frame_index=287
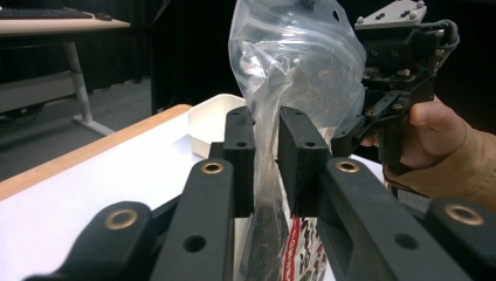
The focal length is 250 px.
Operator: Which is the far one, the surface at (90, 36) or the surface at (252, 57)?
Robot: surface at (90, 36)
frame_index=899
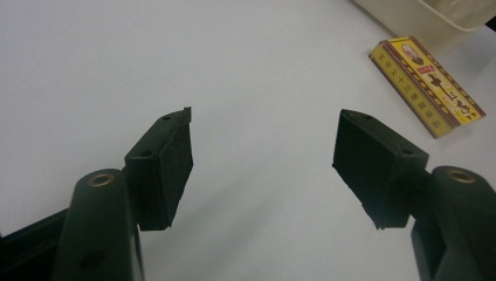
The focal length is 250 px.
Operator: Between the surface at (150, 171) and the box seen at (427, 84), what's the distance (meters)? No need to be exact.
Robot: 0.30
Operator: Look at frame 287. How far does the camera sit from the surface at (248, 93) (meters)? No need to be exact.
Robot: 0.12
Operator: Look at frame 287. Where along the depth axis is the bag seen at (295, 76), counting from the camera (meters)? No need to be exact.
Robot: 0.13
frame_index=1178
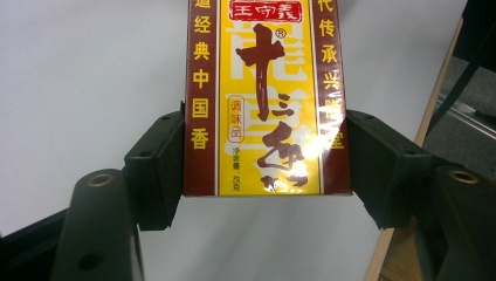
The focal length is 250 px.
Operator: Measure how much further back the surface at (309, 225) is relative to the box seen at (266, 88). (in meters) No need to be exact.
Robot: 0.08
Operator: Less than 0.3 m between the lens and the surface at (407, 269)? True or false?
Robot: True.
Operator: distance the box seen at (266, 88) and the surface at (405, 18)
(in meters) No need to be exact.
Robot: 0.28
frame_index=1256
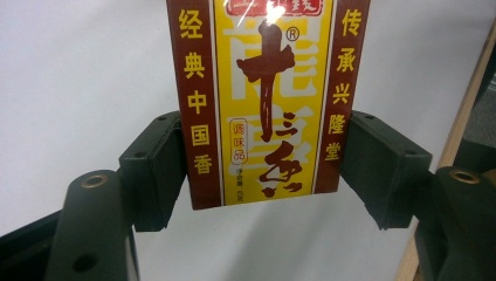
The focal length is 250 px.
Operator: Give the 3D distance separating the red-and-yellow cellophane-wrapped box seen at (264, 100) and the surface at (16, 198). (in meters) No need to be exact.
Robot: 0.19
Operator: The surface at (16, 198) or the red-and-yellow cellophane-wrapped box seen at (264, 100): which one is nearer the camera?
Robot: red-and-yellow cellophane-wrapped box seen at (264, 100)
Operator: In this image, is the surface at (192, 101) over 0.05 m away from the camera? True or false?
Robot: True.
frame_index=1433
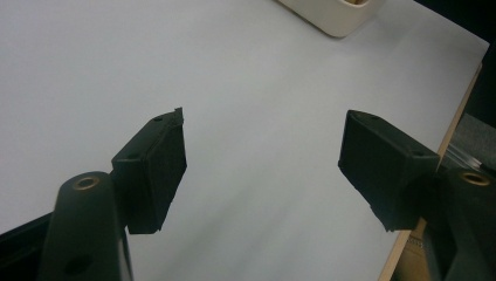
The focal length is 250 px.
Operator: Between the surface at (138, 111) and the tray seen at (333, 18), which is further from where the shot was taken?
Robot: tray seen at (333, 18)
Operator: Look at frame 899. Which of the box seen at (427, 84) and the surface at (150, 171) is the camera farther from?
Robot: box seen at (427, 84)
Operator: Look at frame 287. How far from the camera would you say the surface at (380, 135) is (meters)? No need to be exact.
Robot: 0.27
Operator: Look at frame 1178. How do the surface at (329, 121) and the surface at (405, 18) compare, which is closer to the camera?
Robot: surface at (329, 121)
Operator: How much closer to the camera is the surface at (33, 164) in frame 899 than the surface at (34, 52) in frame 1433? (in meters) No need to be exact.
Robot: 0.08
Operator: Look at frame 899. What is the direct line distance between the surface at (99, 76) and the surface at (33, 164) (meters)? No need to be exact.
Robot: 0.08
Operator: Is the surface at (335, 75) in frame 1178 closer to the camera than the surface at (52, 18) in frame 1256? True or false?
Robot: True.
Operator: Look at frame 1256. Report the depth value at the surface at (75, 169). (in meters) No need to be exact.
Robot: 0.18
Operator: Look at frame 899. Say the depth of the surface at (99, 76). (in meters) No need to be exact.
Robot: 0.20
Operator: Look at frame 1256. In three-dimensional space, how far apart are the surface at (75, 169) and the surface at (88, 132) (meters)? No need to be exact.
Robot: 0.03
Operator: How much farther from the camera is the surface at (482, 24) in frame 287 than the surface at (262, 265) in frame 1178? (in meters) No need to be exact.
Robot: 0.51
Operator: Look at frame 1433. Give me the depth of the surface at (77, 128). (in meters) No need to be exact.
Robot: 0.20
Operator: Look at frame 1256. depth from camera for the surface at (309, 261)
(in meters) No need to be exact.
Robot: 0.15
